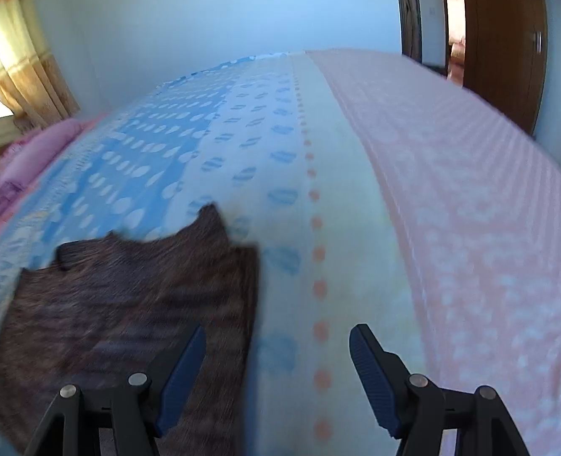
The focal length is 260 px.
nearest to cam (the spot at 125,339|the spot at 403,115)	the spot at 125,339
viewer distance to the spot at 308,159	28cm
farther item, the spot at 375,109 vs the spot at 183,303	the spot at 375,109
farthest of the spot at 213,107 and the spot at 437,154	the spot at 213,107
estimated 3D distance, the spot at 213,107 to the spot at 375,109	32cm
